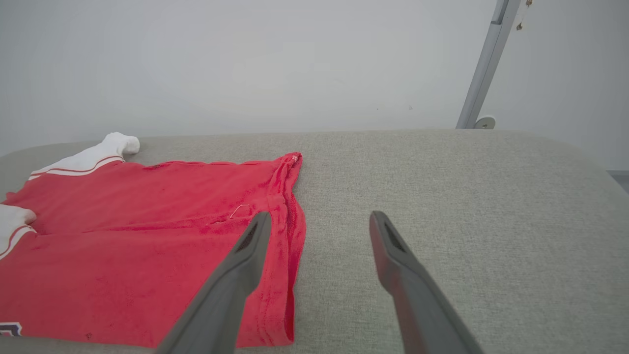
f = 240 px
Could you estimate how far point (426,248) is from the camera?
Close to 22 centimetres.
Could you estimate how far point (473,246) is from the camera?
Close to 22 centimetres.
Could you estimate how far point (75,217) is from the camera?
Close to 28 centimetres.
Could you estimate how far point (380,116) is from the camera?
Close to 52 centimetres.
